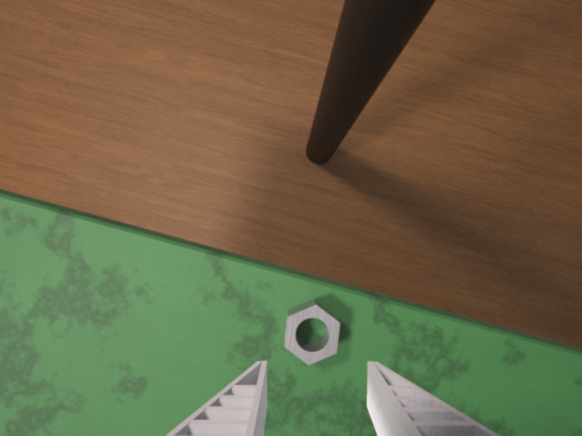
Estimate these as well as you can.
The z-distance from the camera to the nut seen at 317,346 is 0.211m.
The image puts the surface at 239,252 at a depth of 1.089m.
Going straight from the nut seen at 317,346 to the surface at 409,139 covers 1.031m.
The surface at 447,295 has a depth from the camera of 1.096m.
The scene depth at the surface at 332,414 is 0.220m.
The image puts the surface at 324,274 at a depth of 1.091m.
